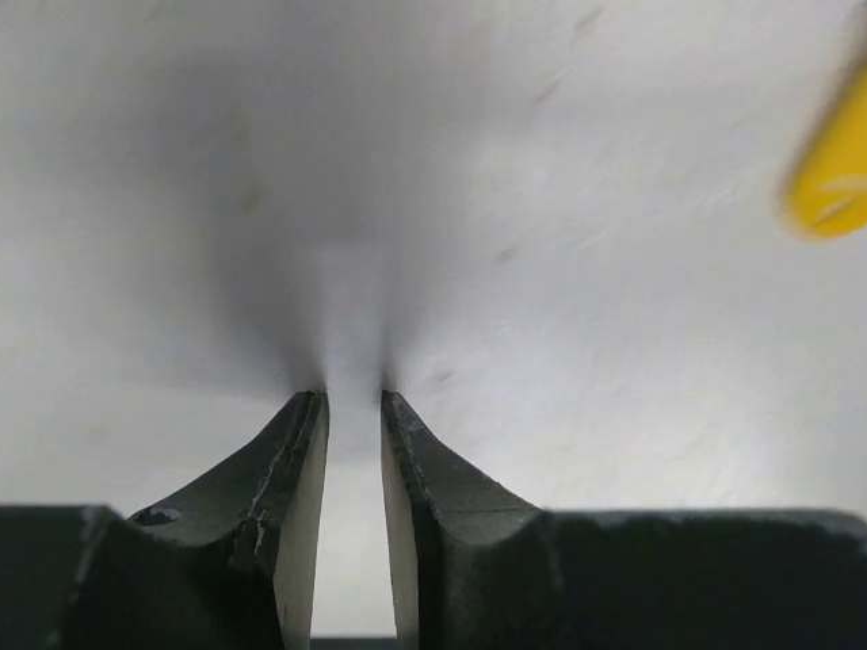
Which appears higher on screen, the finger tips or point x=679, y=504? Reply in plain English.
In the picture, the finger tips appear higher than point x=679, y=504.
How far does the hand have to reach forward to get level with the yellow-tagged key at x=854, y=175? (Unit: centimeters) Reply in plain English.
Along the gripper's pointing direction, the yellow-tagged key at x=854, y=175 lies ahead of the fingertips by 1.1 cm.
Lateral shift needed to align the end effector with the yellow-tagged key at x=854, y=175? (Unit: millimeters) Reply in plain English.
The left/right displacement of the yellow-tagged key at x=854, y=175 relative to the tool tip is 95 mm to the right.
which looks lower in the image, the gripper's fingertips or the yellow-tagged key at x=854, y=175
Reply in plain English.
The gripper's fingertips are lower in the image.
